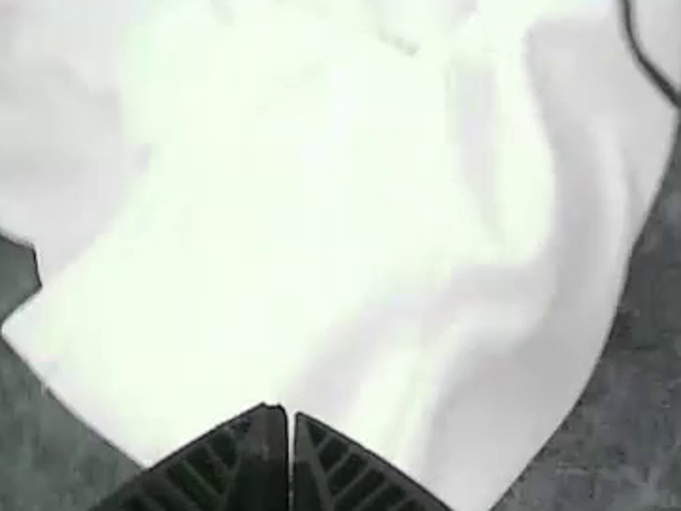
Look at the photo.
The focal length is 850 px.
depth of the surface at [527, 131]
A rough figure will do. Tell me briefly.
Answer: Its depth is about 8 inches.
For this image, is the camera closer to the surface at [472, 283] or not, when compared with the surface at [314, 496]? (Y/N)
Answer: N
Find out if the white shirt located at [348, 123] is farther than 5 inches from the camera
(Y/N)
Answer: Y
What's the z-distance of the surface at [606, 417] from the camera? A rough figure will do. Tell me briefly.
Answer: 9 inches or so.
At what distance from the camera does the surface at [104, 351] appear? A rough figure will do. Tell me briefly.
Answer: Around 9 inches.
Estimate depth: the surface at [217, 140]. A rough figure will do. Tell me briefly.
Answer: Close to 9 inches.
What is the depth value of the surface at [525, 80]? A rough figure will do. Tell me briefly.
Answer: Roughly 8 inches.
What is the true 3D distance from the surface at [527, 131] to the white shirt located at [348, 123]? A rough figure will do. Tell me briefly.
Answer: Estimated: 2 inches.
